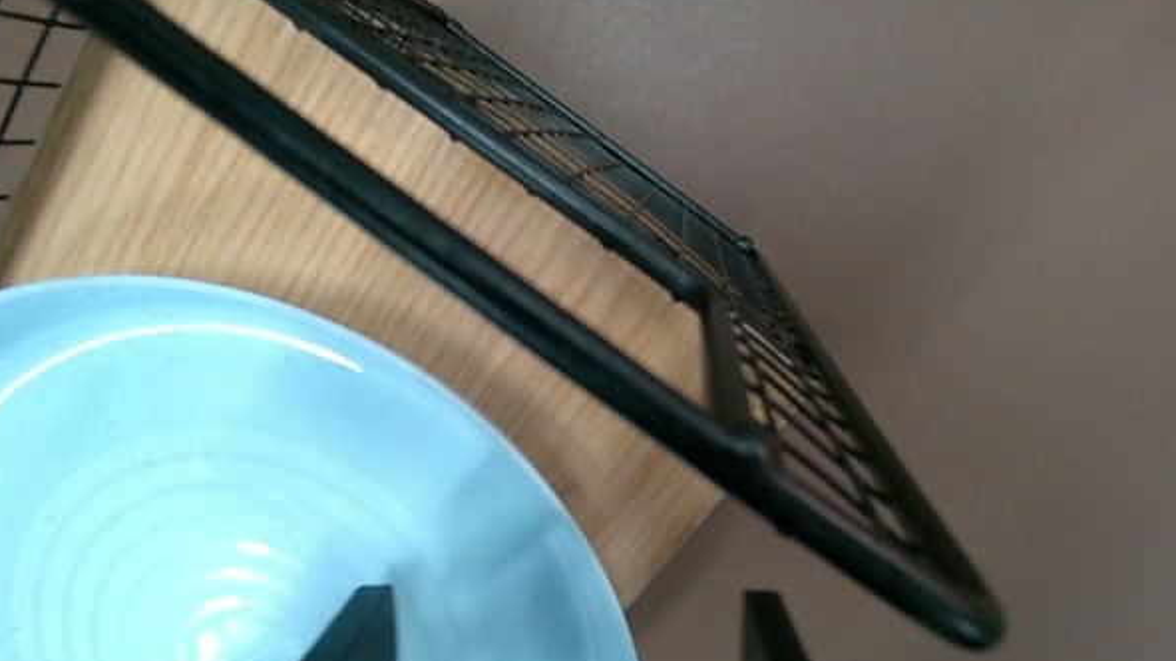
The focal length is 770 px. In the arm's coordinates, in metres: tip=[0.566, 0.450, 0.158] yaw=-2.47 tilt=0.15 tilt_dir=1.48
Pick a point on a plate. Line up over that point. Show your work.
Plate: at (213, 460)
Where the gripper would land: (573, 624)
Offset right in the image ≈ -0.071 m
Offset up in the image ≈ 0.038 m
Image right, in the arm's axes = (cos(yaw), sin(yaw)) = (cos(-2.47), sin(-2.47)) = (-0.783, -0.622)
Image up, in the arm's axes = (-sin(yaw), cos(yaw)) = (0.622, -0.783)
Move = offset right × image right + offset up × image up = -0.071 × (-0.783, -0.622) + 0.038 × (0.622, -0.783) = (0.079, 0.014) m
Goal = tip + move = (0.566, 0.450) + (0.079, 0.014) = (0.645, 0.464) m
Length of the move = √(0.079² + 0.014²) = 0.080 m
Lined up before the move (within 0.02 m)? 0.080 ≥ 0.02, so no
